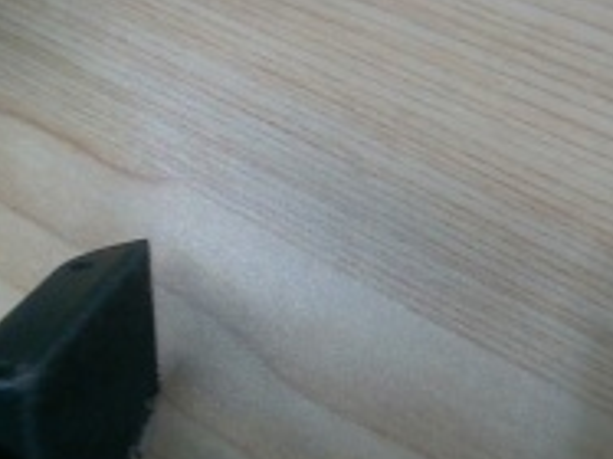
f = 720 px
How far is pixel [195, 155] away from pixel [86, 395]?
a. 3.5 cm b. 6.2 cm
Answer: b
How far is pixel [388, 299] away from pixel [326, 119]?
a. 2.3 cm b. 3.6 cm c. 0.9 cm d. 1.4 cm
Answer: b
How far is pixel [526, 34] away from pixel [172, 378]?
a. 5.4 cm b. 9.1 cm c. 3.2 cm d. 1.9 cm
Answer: b
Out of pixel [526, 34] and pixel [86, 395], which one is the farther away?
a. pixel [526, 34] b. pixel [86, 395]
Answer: a
